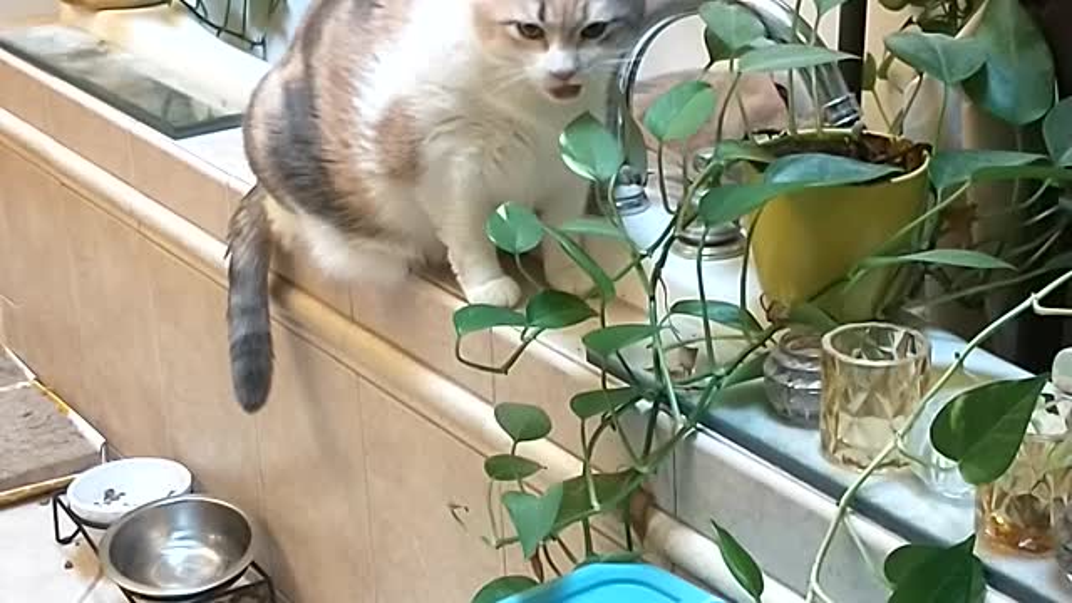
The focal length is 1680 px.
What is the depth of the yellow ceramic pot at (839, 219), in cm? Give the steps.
Edges: (839, 131), (839, 320)
Real span ≈ 12.0 cm
Span in pixels = 320 − 131 = 189 px
Depth = focal length × real span / span in pixels = 1680 × 12.0 / 189 = 106.7 cm
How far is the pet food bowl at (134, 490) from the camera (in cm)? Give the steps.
Edges: (70, 509), (181, 463)
Real span ≈ 13.3 cm
Span in pixels = √((181 − 70)² + (509 − 463)²) = 120 px
Depth = focal length × real span / span in pixels = 1680 × 13.3 / 120 = 186.2 cm
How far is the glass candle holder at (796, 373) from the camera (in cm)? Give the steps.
Edges: (794, 330), (794, 425)
Real span ≈ 6.1 cm
Span in pixels = 425 − 330 = 95 px
Depth = focal length × real span / span in pixels = 1680 × 6.1 / 95 = 107.9 cm
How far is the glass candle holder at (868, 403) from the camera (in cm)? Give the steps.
Edges: (863, 322), (863, 468)
Real span ≈ 8.8 cm
Span in pixels = 468 − 322 = 146 px
Depth = focal length × real span / span in pixels = 1680 × 8.8 / 146 = 101.3 cm
